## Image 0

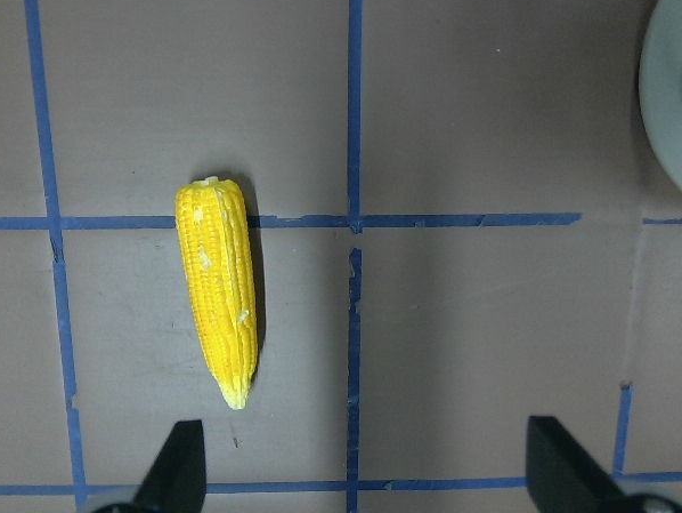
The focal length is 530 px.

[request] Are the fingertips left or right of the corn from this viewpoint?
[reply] Right.
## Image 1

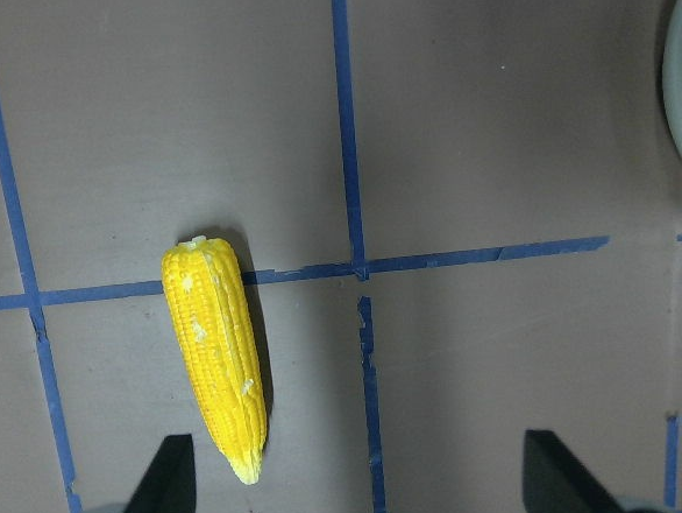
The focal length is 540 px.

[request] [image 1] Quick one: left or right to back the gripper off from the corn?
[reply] Right.
